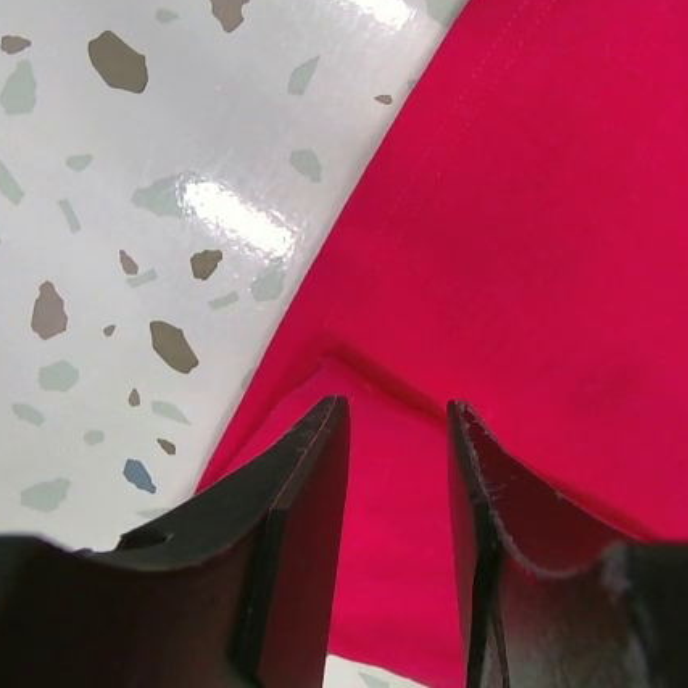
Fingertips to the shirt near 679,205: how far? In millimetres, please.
118mm
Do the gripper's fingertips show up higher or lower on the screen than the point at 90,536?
higher
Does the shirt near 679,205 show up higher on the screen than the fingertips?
yes
